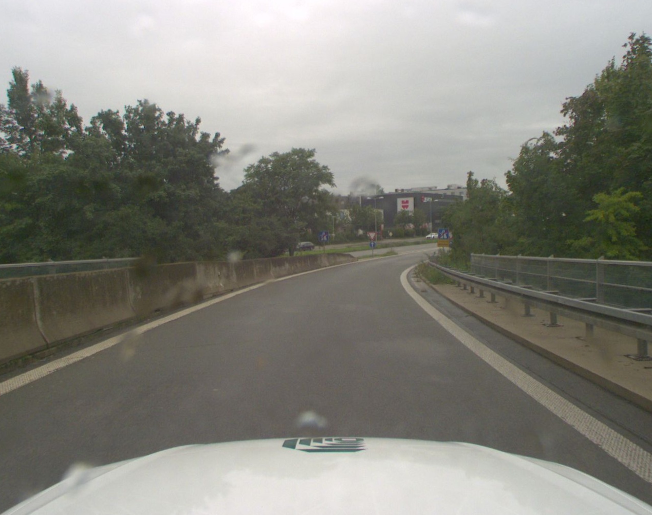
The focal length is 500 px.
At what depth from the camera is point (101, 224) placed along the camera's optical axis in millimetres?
16433

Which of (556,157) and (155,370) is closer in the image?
(155,370)

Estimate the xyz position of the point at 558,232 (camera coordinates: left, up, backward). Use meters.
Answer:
(-7.01, 0.76, -15.23)

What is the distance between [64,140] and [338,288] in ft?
33.9

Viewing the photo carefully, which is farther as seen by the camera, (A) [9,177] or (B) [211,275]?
(A) [9,177]

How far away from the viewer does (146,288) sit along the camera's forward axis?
35.3 ft

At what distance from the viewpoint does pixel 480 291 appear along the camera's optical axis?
1429 cm

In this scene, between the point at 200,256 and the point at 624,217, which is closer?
the point at 624,217

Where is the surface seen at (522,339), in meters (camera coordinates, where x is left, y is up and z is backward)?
(-3.16, -1.31, -8.12)

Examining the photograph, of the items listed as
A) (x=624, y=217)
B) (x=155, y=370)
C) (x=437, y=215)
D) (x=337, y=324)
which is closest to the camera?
(x=155, y=370)

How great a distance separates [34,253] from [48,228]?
3.09ft

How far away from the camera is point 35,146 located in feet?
64.6

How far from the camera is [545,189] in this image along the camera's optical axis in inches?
595

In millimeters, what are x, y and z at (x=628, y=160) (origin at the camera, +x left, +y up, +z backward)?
(-8138, 2590, -13598)

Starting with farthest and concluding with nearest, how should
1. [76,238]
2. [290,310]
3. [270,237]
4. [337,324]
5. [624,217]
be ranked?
[270,237]
[76,238]
[624,217]
[290,310]
[337,324]

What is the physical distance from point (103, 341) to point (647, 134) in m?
13.7

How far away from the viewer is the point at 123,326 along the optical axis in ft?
30.1

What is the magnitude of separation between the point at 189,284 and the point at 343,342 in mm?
6716

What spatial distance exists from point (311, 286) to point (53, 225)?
31.7ft

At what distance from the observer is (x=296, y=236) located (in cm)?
3435

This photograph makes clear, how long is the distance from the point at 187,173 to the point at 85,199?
12.6ft

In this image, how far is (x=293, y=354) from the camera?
7105mm

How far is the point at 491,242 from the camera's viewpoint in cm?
2197
